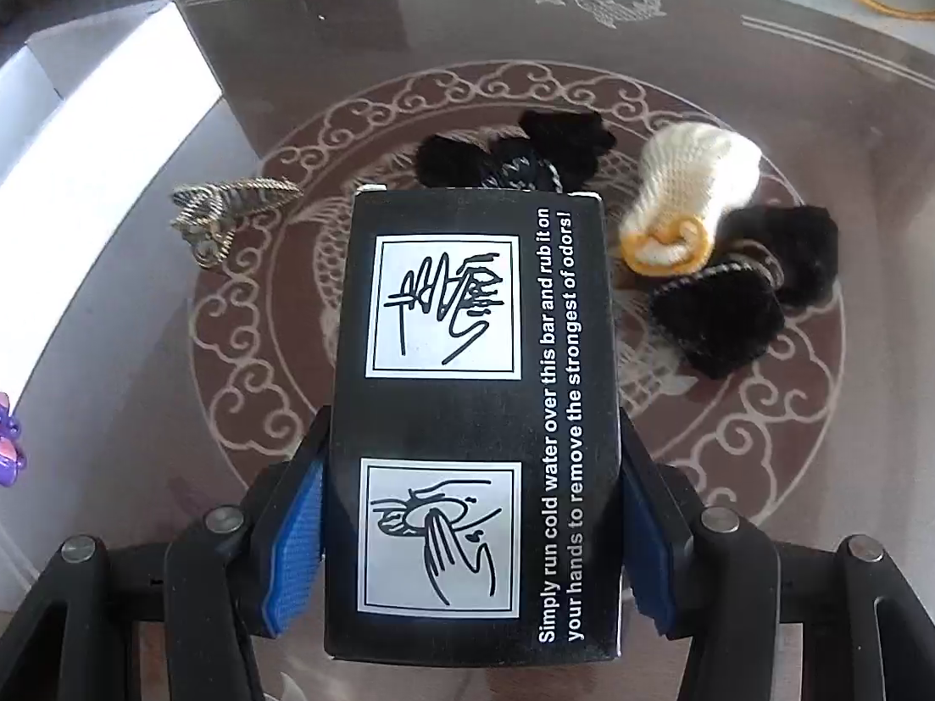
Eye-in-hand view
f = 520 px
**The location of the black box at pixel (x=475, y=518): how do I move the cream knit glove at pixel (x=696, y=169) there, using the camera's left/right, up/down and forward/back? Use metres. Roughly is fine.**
Left 0.11 meters, down 0.10 meters, back 0.14 meters.

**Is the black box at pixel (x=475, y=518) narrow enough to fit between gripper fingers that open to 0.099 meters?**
Yes.

